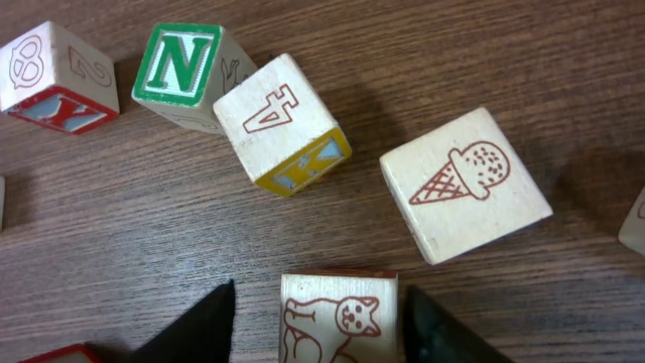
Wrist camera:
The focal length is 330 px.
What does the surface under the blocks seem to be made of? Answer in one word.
Wood
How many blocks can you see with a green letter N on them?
There is one block with a green N.
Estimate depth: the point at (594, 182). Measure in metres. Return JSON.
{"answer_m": 0.099}
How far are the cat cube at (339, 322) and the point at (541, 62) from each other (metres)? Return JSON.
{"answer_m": 0.108}
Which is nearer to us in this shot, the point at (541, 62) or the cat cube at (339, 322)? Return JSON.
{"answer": "cat cube at (339, 322)"}
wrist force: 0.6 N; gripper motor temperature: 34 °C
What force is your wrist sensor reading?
0.6 N
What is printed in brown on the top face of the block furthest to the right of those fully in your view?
an ice cream cone
